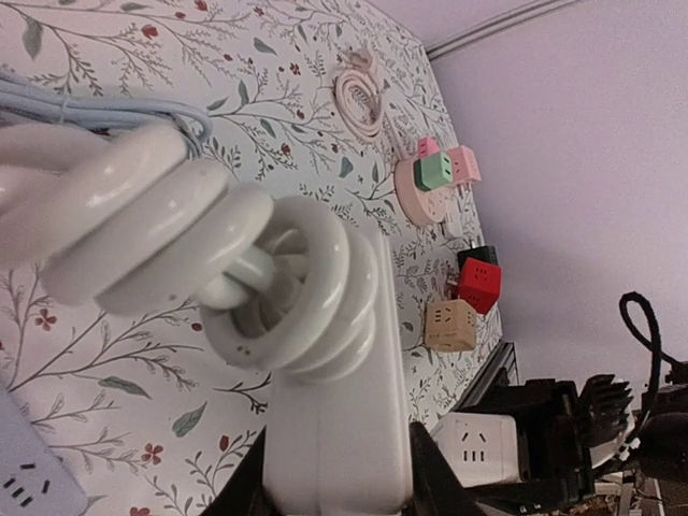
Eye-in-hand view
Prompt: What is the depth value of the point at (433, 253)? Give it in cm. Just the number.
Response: 53.1

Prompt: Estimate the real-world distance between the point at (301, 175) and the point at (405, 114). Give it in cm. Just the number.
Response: 30.7

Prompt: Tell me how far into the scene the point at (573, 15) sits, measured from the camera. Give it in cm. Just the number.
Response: 58.6

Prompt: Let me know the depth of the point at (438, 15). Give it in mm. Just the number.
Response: 655

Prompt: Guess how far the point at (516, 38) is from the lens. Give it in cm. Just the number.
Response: 68.1

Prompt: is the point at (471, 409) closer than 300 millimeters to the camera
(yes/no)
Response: yes

